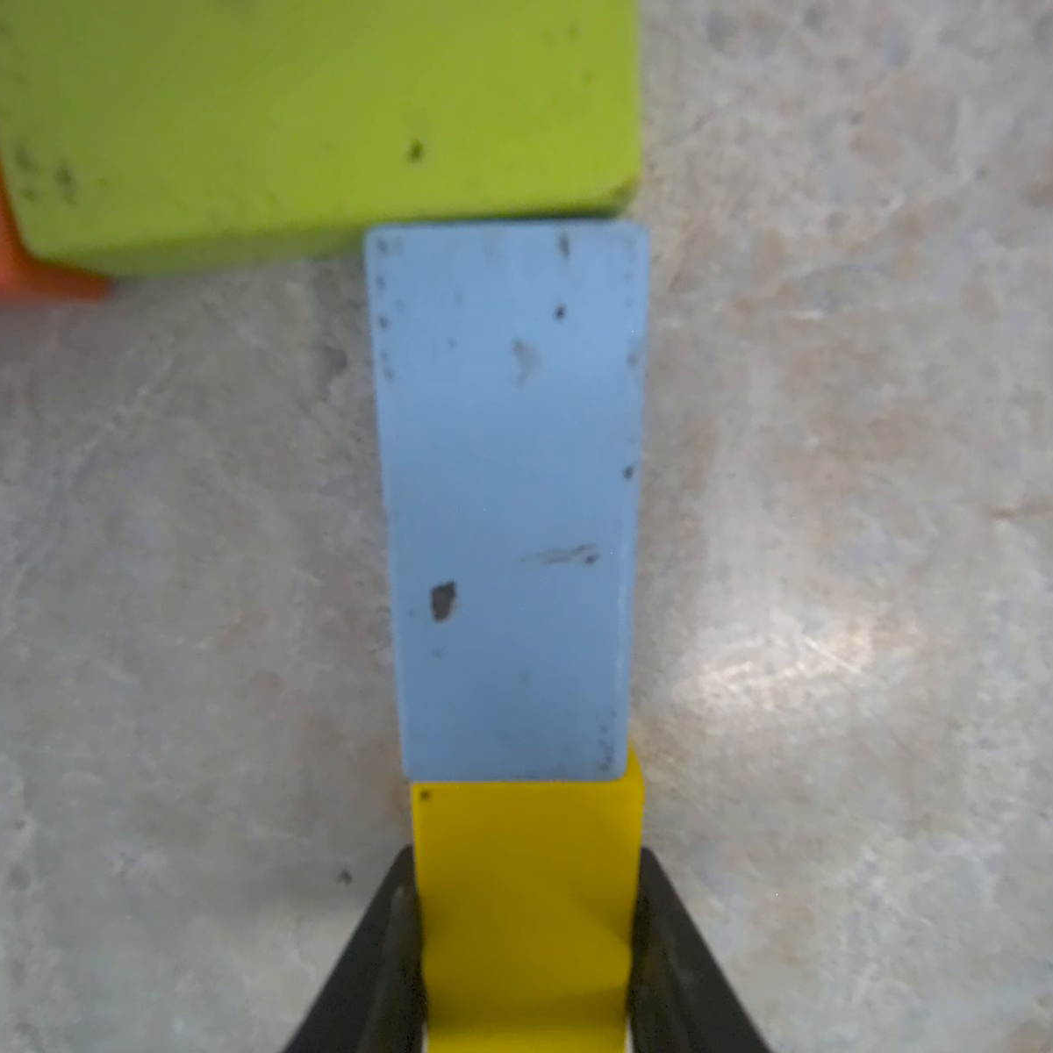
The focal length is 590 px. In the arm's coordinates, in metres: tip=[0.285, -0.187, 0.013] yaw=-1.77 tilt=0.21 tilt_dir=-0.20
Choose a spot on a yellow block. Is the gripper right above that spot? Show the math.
Yellow block: pixel (523, 956)
Spot straight below the gripper: (527, 870)
Offset right in the picture ~ 0.000 m
Offset up in the picture ~ 0.000 m
Picture right, in the arm's axes = (cos(yaw), sin(yaw)) = (cos(-1.77), sin(-1.77)) = (-0.198, -0.980)
Picture up, in the arm's axes = (-sin(yaw), cos(yaw)) = (0.980, -0.198)
Move = offset right * picture right + offset up * picture up = 0.000 * (-0.198, -0.980) + 0.000 * (0.980, -0.198) = (0.000, 0.000) m
New position = tip + move = (0.285, -0.187) + (0.000, 0.000) = (0.285, -0.187) m
Length of the move = sqrt(0.000**2 + 0.000**2) = 0.000 m
Lined up (within 0.02 m)? 0.000 < 0.02, so yes
